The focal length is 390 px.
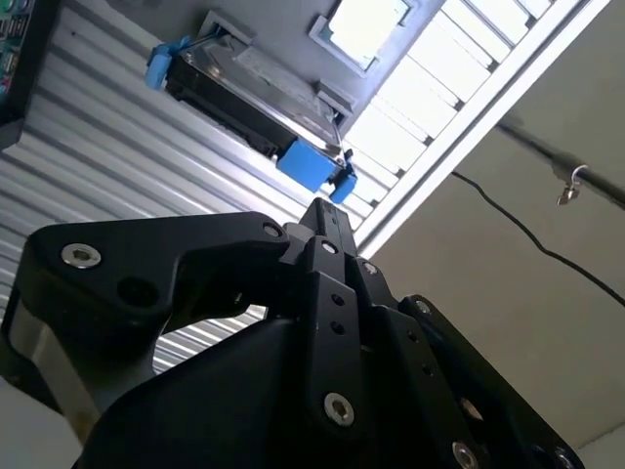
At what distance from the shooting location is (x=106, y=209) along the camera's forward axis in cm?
39.1

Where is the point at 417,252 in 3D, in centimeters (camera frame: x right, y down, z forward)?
(37.3, 6.6, 136.5)

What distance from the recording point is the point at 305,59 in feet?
1.02

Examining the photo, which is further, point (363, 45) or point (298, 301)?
point (363, 45)

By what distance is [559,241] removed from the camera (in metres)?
1.34

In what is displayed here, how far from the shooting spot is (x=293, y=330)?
0.09 meters

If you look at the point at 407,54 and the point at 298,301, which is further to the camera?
the point at 407,54

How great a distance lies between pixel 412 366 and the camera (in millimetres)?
79

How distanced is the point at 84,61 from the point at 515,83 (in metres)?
0.36

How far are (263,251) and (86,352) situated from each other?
0.161 ft

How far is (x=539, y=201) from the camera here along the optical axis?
4.115 ft

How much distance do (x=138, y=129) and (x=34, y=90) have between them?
8.6cm

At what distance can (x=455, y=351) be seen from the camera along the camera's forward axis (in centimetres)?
9.9

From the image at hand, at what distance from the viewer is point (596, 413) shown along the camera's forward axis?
1.94 meters

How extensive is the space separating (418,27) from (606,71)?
3.525ft

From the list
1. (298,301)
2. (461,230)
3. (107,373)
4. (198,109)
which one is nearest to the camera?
(107,373)

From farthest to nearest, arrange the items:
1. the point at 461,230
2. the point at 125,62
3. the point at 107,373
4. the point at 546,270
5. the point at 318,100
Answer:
1. the point at 546,270
2. the point at 461,230
3. the point at 125,62
4. the point at 318,100
5. the point at 107,373

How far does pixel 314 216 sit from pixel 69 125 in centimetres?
30.7

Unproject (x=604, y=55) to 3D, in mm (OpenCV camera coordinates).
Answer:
(784, -478, 1024)

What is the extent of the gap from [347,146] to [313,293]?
28.8cm

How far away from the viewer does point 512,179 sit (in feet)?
3.98

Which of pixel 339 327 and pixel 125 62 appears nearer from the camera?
pixel 339 327

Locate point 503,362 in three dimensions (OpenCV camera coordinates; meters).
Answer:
(0.853, 0.571, 1.707)
